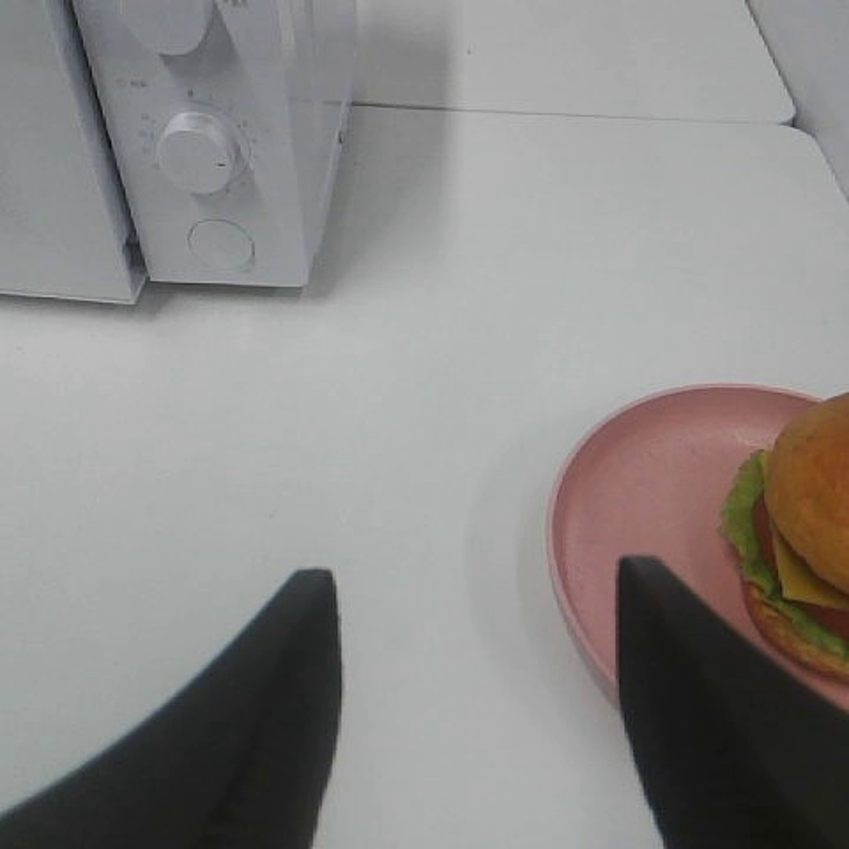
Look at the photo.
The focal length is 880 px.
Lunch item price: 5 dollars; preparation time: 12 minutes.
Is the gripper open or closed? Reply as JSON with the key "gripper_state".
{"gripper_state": "open"}

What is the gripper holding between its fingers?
The gripper isn't holding anything between its fingers.

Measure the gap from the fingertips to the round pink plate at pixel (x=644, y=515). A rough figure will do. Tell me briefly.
It's 315 mm.

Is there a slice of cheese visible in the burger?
Yes, a yellow slice of cheese is visible in the burger.

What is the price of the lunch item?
The lunch item's price is 5 dollars.

